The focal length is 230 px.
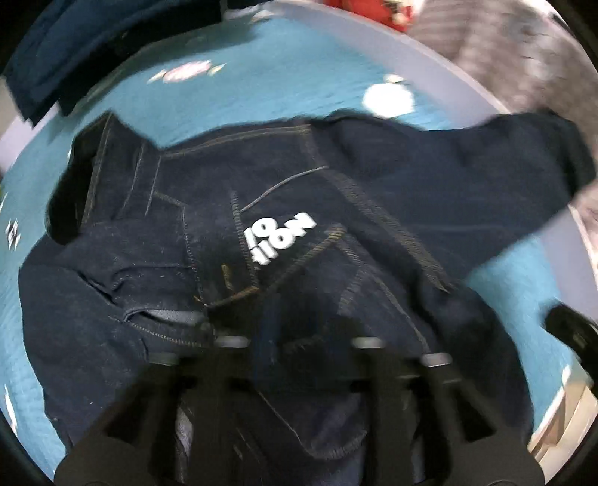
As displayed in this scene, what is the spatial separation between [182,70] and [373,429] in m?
0.489

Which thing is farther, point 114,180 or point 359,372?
point 114,180

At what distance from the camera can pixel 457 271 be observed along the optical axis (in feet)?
0.496

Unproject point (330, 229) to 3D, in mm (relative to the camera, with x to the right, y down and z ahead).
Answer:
(21, -10, 157)

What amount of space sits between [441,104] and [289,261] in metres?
0.312

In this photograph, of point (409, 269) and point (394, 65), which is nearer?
point (409, 269)

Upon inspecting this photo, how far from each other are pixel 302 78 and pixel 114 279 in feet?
1.048

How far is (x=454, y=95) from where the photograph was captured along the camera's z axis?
0.215m

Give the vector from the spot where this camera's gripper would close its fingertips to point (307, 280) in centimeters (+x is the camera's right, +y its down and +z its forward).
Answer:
(0.4, -1.2, 1.2)

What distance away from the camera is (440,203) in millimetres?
169

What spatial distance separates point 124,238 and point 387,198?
20.7 cm

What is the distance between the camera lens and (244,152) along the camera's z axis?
0.192 meters

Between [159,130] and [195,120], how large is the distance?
0.052m

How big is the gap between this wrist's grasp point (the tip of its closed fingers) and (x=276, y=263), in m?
0.032

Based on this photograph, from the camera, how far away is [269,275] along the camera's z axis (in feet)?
0.467

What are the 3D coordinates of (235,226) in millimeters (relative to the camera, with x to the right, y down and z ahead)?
(-45, -12, 155)

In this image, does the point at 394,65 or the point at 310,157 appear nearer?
the point at 310,157

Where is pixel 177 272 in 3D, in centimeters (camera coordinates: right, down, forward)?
(-8.2, 1.9, 13.7)

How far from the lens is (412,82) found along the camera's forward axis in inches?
10.11

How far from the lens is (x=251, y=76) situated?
0.259m

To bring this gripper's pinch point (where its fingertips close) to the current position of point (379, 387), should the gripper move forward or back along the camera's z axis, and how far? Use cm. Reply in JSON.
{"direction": "back", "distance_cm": 7.5}

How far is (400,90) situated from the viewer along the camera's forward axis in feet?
0.839

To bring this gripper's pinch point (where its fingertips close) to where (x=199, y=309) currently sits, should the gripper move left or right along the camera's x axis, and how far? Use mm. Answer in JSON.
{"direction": "left", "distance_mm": 64}

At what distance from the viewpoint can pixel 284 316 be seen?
0.424 ft

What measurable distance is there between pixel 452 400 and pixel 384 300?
9.7 cm

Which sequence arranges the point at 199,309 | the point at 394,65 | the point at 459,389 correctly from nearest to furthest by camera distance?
the point at 459,389, the point at 199,309, the point at 394,65

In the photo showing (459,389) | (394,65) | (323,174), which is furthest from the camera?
(394,65)
